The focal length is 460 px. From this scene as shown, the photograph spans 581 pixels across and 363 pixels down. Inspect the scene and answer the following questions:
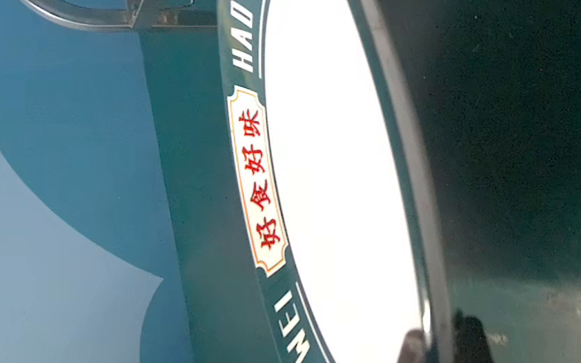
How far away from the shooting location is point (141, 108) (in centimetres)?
82.2

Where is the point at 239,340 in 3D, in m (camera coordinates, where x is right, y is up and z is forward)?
(-0.044, -0.154, 0.578)

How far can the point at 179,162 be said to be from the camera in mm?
693

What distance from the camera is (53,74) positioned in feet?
2.604

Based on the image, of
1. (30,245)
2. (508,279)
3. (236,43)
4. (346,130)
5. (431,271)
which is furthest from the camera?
(30,245)

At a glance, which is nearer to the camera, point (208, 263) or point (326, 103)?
point (326, 103)

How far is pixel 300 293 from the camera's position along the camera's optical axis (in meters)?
0.224

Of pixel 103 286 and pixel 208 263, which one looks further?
pixel 103 286

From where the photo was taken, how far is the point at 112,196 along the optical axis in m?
0.800

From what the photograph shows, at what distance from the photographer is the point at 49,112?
0.788 meters

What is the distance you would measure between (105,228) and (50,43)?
0.270 meters

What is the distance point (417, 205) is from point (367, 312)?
0.088 meters

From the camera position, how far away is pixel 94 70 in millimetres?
809

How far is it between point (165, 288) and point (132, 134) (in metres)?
0.222

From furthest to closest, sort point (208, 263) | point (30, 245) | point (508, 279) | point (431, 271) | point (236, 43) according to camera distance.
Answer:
point (30, 245) → point (208, 263) → point (236, 43) → point (508, 279) → point (431, 271)

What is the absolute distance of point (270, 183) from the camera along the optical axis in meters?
0.243

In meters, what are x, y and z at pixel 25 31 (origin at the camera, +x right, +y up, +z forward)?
(-0.372, 0.215, 0.791)

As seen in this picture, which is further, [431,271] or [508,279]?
[508,279]

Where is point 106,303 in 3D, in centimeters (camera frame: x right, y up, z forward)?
(-23.5, -14.6, 78.8)

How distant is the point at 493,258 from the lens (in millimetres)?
196

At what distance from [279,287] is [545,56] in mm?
156

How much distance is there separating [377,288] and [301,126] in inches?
2.83

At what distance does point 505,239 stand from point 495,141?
3.9 cm
